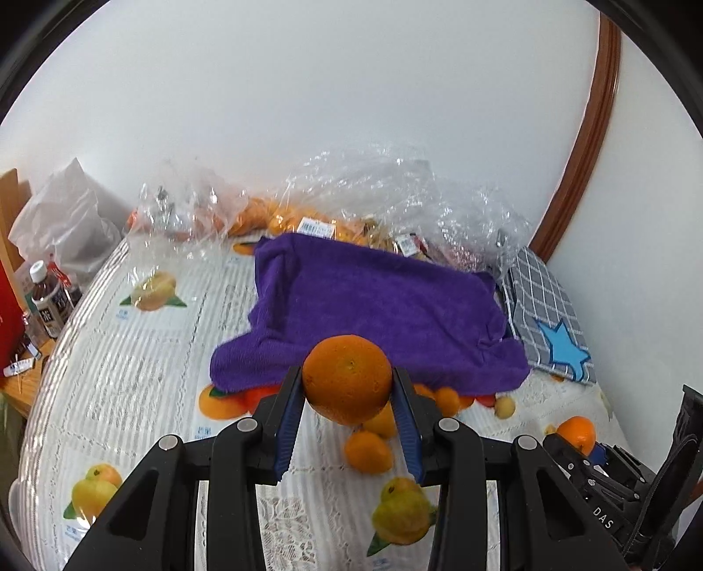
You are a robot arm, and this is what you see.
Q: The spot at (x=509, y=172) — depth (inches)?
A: Approximately 20.1 inches
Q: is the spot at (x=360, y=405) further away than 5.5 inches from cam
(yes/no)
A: No
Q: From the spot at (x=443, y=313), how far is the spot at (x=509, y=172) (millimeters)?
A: Approximately 438 millimeters
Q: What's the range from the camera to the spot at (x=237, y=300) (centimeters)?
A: Approximately 29.8 centimeters
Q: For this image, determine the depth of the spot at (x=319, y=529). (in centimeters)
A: Approximately 14.5 centimeters
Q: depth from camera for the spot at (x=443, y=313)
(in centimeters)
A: Approximately 37.6 centimeters
